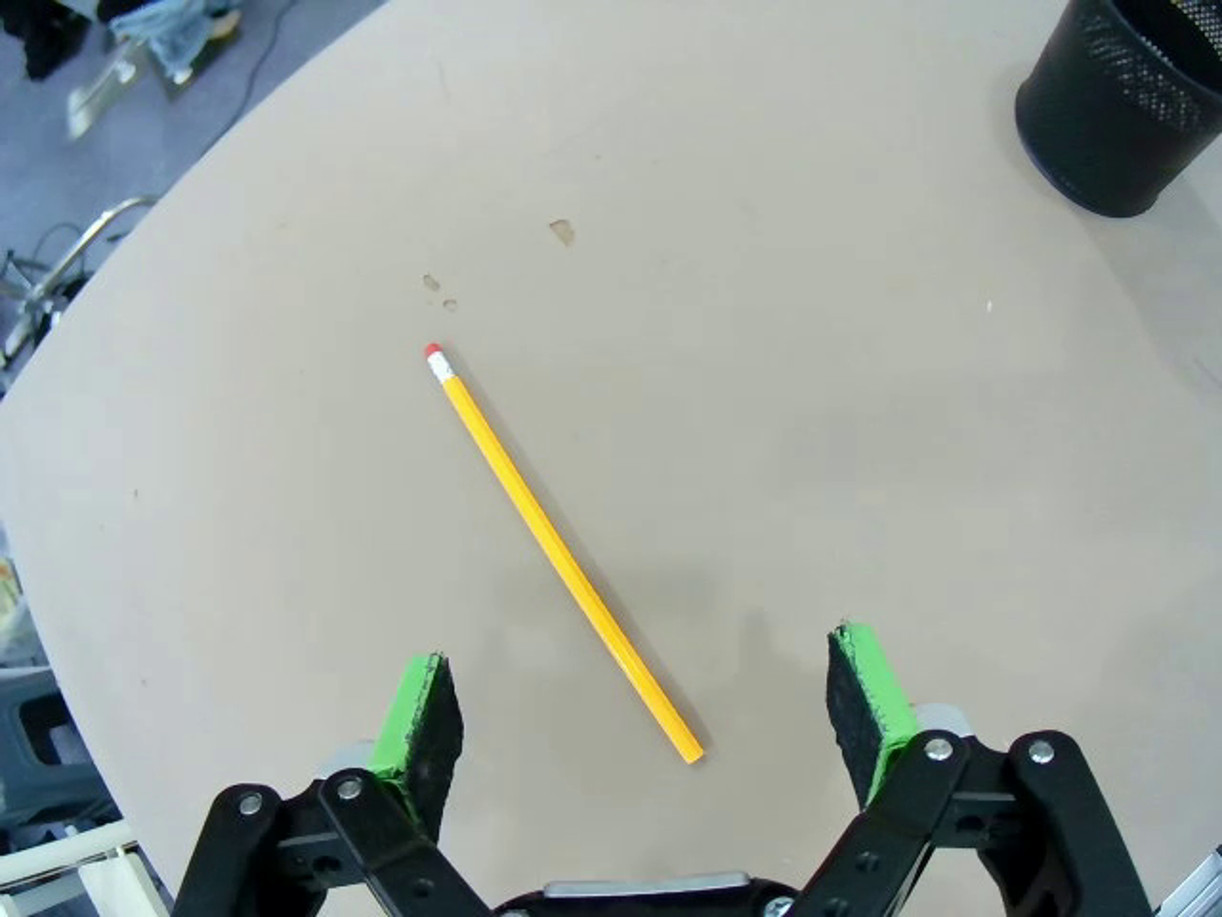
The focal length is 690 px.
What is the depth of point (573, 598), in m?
0.25
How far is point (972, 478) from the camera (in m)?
0.23
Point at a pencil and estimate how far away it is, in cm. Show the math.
Location: (564, 554)
Edge pixels: (426, 347), (696, 761)
Size in pixels = √((696 - 426)² + (761 - 347)²) = 494 px
Physical size ≈ 18.7 cm
Depth = focal length · physical size / size in pixels = 690 · 18.7 / 494 = 26.1 cm
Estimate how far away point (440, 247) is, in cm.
27.2
